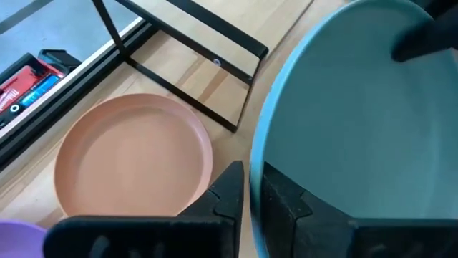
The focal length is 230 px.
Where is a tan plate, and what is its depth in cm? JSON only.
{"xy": [134, 163], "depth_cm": 30.1}
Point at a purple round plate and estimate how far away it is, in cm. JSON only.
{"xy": [21, 235], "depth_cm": 24.6}
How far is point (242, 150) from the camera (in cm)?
32.7
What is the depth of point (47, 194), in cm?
27.5
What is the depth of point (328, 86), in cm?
13.1
